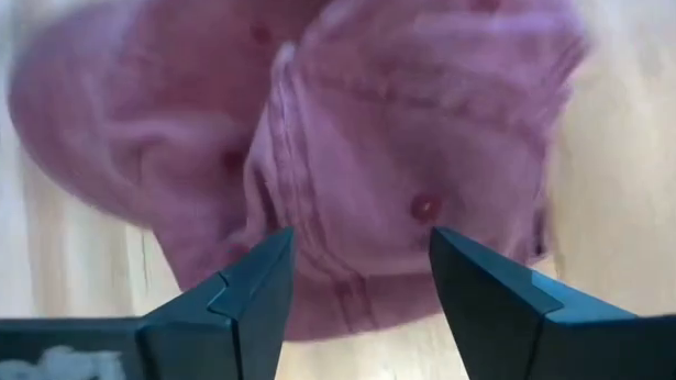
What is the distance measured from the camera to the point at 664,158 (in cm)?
14.7

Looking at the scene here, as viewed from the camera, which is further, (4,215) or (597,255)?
(4,215)

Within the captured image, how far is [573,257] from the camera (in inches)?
5.98

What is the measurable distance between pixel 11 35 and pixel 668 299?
39.5 cm

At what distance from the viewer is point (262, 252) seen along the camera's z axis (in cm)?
8.5

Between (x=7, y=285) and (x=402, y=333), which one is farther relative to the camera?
(x=7, y=285)

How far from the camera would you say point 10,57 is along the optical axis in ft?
0.773

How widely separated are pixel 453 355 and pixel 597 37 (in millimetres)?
155

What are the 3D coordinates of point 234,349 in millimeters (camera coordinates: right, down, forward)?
(-17, 26, 58)

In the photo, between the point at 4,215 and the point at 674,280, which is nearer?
the point at 674,280

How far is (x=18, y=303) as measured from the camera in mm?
221

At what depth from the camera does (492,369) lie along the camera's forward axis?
0.074 metres

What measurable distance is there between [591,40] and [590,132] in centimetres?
4.1

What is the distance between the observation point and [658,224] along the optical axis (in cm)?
14.5

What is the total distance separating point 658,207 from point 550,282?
11.8 cm

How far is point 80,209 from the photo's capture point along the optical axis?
214 millimetres

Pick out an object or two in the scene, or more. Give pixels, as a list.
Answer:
- crown [348, 154]

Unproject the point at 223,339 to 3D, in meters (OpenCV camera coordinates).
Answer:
(-0.017, 0.022, 0.053)
